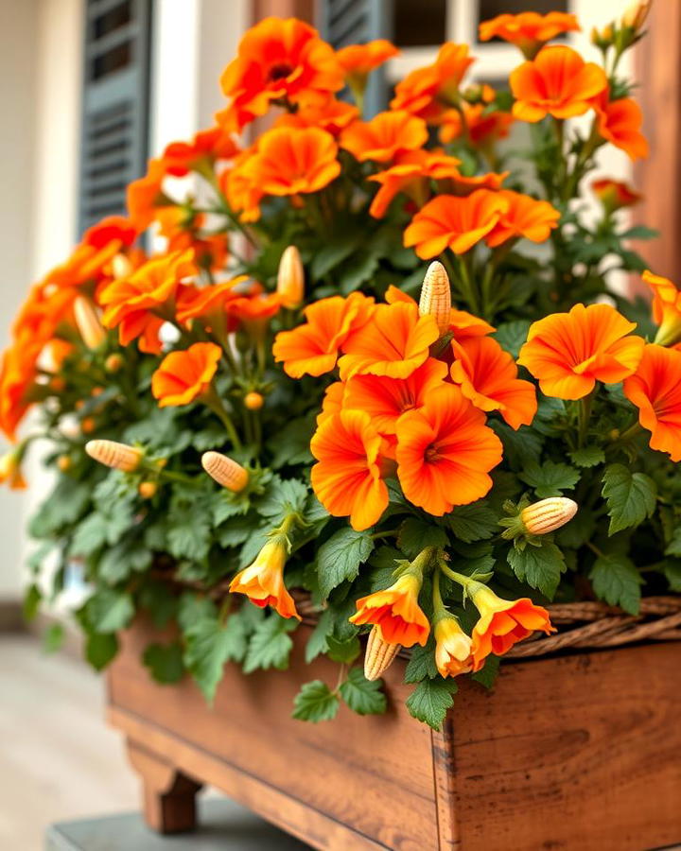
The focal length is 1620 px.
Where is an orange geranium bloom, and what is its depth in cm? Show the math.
Pixel: (445, 452)
Edges: (440, 516), (449, 385)
Apparent size = sqrt((449 - 440)^2 + (516 - 385)^2) = 131 px
Physical size ≈ 5.4 cm
Distance from the camera = focal length * physical size / apparent size = 1620 * 5.4 / 131 = 66.8 cm
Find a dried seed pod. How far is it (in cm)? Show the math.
Pixel: (436, 296)
Edges: (433, 260), (441, 334)
Apparent size = sqrt((441 - 433)^2 + (334 - 260)^2) = 74 px
Physical size ≈ 3.2 cm
Distance from the camera = focal length * physical size / apparent size = 1620 * 3.2 / 74 = 70.1 cm
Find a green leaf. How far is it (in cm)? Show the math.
Pixel: (627, 496)
Edges: (622, 464), (631, 526)
Apparent size = sqrt((631 - 622)^2 + (526 - 464)^2) = 63 px
Physical size ≈ 2.7 cm
Distance from the camera = focal length * physical size / apparent size = 1620 * 2.7 / 63 = 69.4 cm
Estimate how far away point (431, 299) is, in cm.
69.3
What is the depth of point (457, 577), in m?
0.678
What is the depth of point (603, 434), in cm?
74.0
